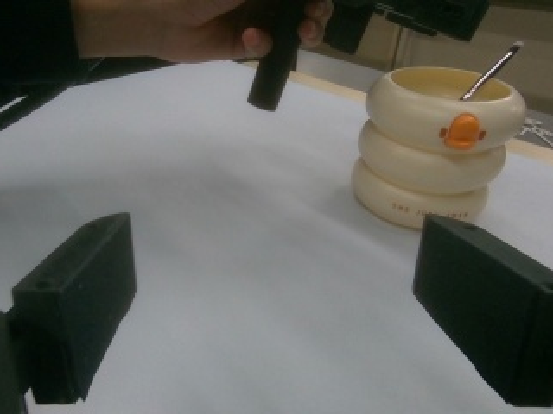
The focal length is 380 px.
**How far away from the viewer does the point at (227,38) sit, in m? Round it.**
0.27

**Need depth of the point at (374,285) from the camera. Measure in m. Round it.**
0.25

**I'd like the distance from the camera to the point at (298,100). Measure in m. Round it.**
0.51

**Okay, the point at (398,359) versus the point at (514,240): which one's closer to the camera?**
point at (398,359)

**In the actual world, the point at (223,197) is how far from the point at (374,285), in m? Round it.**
0.14

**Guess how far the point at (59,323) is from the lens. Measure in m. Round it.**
0.06

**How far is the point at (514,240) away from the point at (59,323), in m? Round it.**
0.32

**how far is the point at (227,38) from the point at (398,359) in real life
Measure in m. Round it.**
0.23

